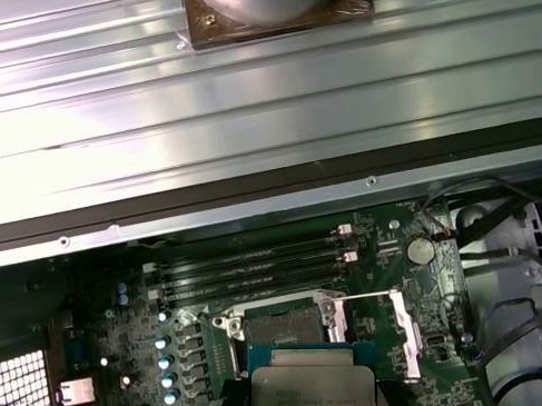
### How far does pixel column 283, row 327 sit from pixel column 539, row 32? Answer in millimeters. Just the number.
317

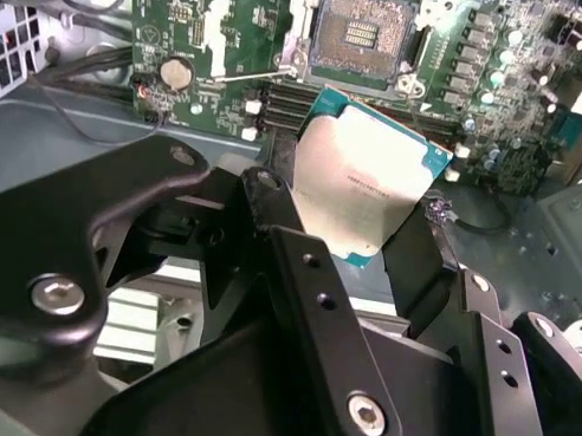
### How far does pixel column 257, row 167 sit from pixel column 266, row 360? Answer in millimeters. Just the number.
58

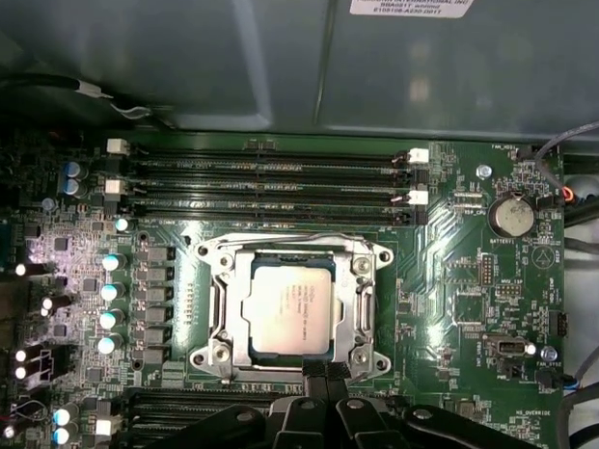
### How far does pixel column 159, row 198 sit from pixel column 21, row 428? Answer in millimeters. Just the number.
133

